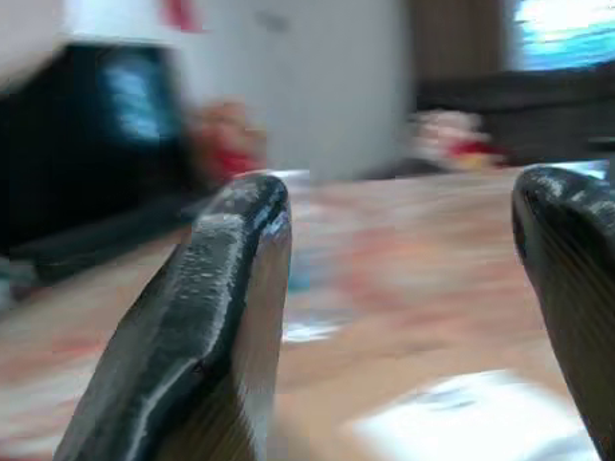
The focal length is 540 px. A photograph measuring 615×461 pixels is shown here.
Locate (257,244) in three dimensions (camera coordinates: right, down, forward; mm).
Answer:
(-6, 2, 70)

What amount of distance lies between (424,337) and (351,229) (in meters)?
0.455

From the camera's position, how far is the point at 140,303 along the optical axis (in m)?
0.064

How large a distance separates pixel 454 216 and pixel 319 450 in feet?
1.927

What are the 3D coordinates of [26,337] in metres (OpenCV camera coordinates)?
(-0.381, 0.145, 0.765)

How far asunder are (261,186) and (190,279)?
0.084 ft

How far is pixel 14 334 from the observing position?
2.595 feet

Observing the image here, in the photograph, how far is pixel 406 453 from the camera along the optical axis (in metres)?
0.279

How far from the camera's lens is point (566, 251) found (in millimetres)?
72

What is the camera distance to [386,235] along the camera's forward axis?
788 mm

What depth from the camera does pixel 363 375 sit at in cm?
37.9

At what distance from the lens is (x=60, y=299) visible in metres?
0.847

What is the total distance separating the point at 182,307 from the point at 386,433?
0.270m

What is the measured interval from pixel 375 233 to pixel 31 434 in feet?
1.704

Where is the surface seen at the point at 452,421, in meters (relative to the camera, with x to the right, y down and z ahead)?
(0.083, 0.109, 0.304)

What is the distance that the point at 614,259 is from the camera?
0.200 ft

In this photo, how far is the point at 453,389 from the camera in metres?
0.340
